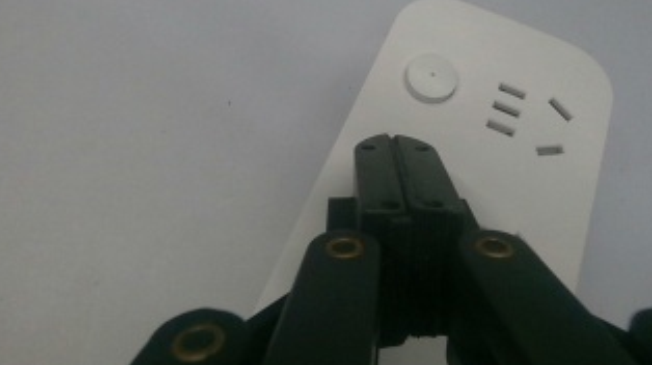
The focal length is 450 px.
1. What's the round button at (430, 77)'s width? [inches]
Approximately 0.6in
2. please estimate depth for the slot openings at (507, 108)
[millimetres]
Approximately 124mm
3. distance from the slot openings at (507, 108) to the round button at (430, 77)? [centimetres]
Approximately 2.3cm
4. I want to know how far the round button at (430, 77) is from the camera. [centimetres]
Approximately 12.4cm
